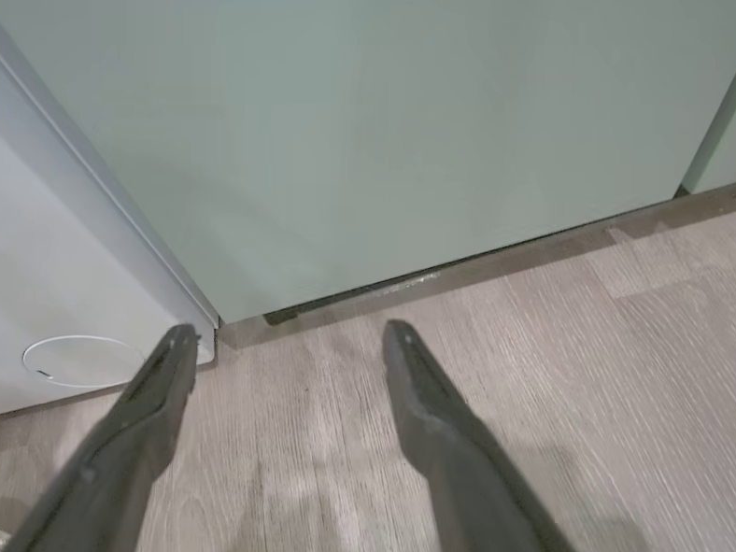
Is it the case that the point at (x=373, y=444) lies farther from the camera than the pale green cabinet located at (x=389, y=94)? (yes/no)

Yes.

Which is closer to the camera if you compare the point at (x=627, y=22) and the point at (x=381, y=436)?

The point at (x=627, y=22).

What distance separates the pale green cabinet located at (x=389, y=94) from the point at (x=134, y=452)?

25.1 cm.

Looking at this photo, what's the depth of the point at (x=134, y=452)?

6.9 cm.

What's the distance from my viewpoint to the point at (x=7, y=460)?

46.4 cm.

How far back from the lens is the point at (x=74, y=345)?

38.6 cm.

